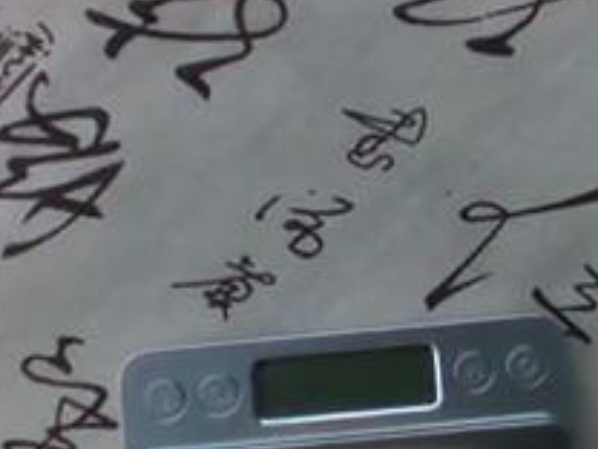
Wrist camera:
In this picture, how far from the camera is the spot at (579,185)?
roughly 306 mm
distance the spot at (33,369) and the spot at (145,217)
roughly 44 mm
Tell me how far it is between the spot at (99,35) and the spot at (50,223).
roughly 46 mm
Please tell me the depth of the spot at (33,369) as seen from the camera.
roughly 309 mm
Let me check the distance from the spot at (50,136) to the spot at (579,185).
roughly 126 mm
From the camera, how far is the spot at (50,136)?
roughly 313 mm
Is distance camera to the spot at (99,35) smaller than 160 mm?
nope
